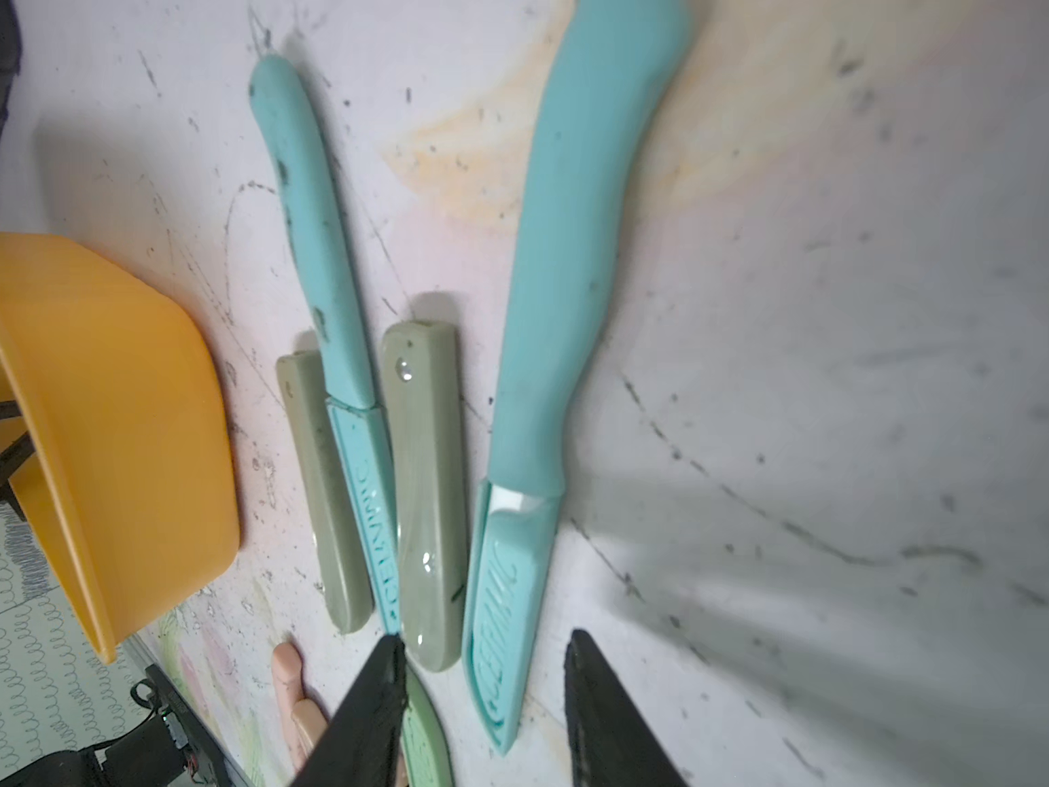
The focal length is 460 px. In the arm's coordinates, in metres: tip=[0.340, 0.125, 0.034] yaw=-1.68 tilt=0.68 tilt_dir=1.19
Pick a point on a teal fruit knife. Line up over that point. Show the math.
Teal fruit knife: pixel (626, 38)
Where the gripper would land: (531, 605)
Gap right in the image ≈ 0.017 m
Gap up in the image ≈ 0.102 m
Image right, in the arm's axes = (cos(yaw), sin(yaw)) = (cos(-1.68), sin(-1.68)) = (-0.109, -0.994)
Image up, in the arm's axes = (-sin(yaw), cos(yaw)) = (0.994, -0.109)
Move = gap right × image right + gap up × image up = 0.017 × (-0.109, -0.994) + 0.102 × (0.994, -0.109) = (0.100, -0.028) m
New position = tip + move = (0.340, 0.125) + (0.100, -0.028) = (0.440, 0.097) m
Length of the move = √(0.100² + (-0.028)²) = 0.104 m
Lined up before the move (within 0.02 m)? 0.104 ≥ 0.02, so no
